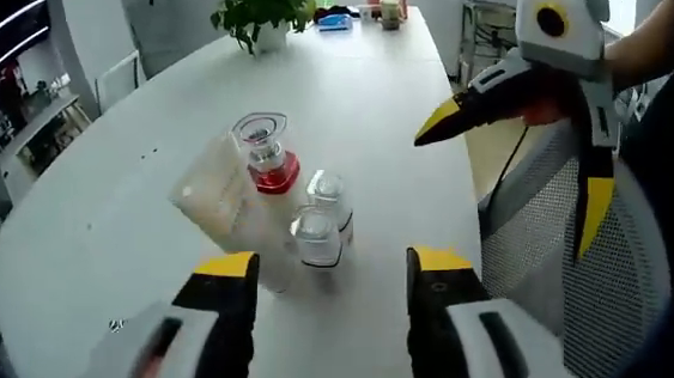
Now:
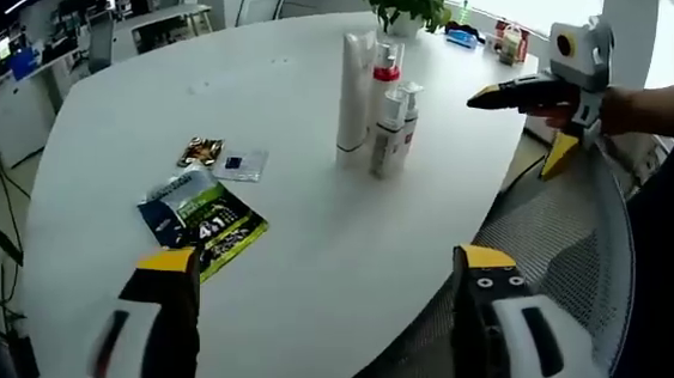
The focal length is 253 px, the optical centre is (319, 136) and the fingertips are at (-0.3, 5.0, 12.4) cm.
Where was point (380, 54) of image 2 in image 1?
[254, 158]
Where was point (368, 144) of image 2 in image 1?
[301, 276]
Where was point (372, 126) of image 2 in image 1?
[298, 264]
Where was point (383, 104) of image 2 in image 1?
[302, 246]
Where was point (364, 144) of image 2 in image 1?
[296, 277]
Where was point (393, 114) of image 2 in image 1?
[323, 251]
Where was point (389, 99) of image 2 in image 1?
[310, 242]
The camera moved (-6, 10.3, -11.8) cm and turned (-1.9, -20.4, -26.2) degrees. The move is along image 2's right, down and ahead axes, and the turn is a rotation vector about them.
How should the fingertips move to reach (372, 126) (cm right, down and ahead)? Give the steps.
In image 1: (298, 264)
Lens distortion: small
Corrected for the turn = (298, 264) rotated by (1.9, 20.4, 26.2) degrees = (334, 251)
Shift in y = 251 − 126 = 125 px
Pixels from centre = 251 − 136 = 115 px
Depth = (focal length × move down − pixels from centre × move ahead) ÷ shift = (253 × 10.3 − 115 × (-11.8)) ÷ 125 = (2605.9 − (-1357)) ÷ 125 = 3962.9 ÷ 125 = 31.7 cm
Right of the camera = (x − centre x) × depth ÷ focal length = (372 − 319) × 31.7 ÷ 253 = 6.6 cm
Down from the camera = (y − centre y) × depth ÷ focal length = (126 − 136) × 31.7 ÷ 253 = -1.3 cm
Offset = (right, down, depth) − fingertips = (6.6, -1.3, 31.7) − (-0.3, 5.0, 12.4) = (6.9, -6.3, 19.3) cm
Would the fingertips close on that exact spot? no
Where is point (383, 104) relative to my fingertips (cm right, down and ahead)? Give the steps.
In image 1: (302, 246)
Lens distortion: small
Corrected for the turn = (302, 246) rotated by (1.9, 20.4, 26.2) degrees = (345, 239)
Shift in y = 239 − 104 = 135 px
Pixels from centre = 239 − 136 = 103 px
Depth = (focal length × move down − pixels from centre × move ahead) ÷ shift = (253 × 10.3 − 103 × (-11.8)) ÷ 135 = (2605.9 − (-1215.4)) ÷ 135 = 3821.3 ÷ 135 = 28.3 cm
Right of the camera ≈ 7.4 cm
Down from the camera ≈ -3.7 cm
Offset = (right, down, depth) − fingertips = (7.4, -3.7, 28.3) − (-0.3, 5.0, 12.4) = (7.7, -8.7, 15.9) cm
Would the fingertips close on that exact spot? no
